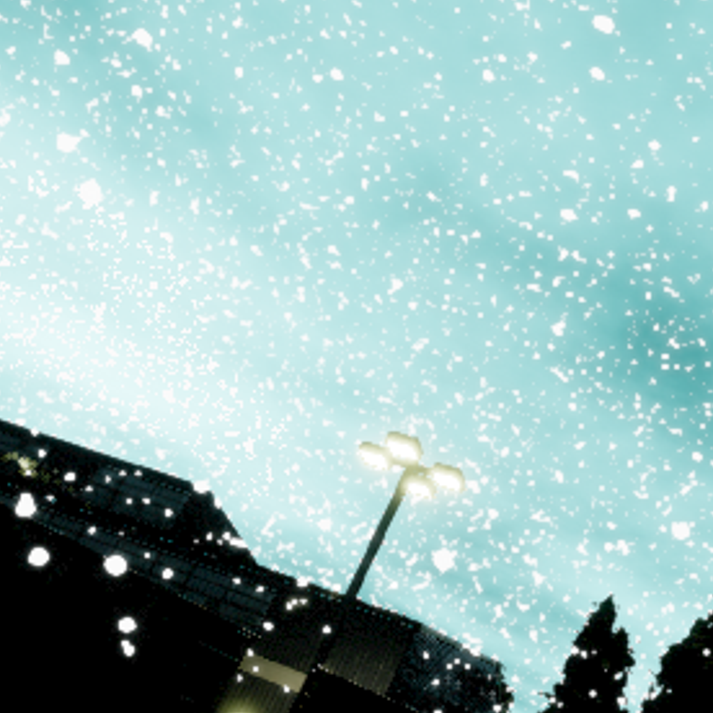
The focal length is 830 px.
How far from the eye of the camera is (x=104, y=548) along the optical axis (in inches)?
964

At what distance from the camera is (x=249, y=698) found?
20.5 metres

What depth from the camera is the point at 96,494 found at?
29525mm

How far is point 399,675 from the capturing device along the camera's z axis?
798 inches

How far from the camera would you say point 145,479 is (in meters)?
29.3

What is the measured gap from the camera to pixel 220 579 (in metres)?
22.9

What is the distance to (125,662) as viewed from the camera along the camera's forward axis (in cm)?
1072

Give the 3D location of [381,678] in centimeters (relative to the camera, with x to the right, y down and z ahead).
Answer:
(64, 822, 1994)

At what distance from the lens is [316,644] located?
2092 centimetres

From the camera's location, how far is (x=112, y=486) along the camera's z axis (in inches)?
1164
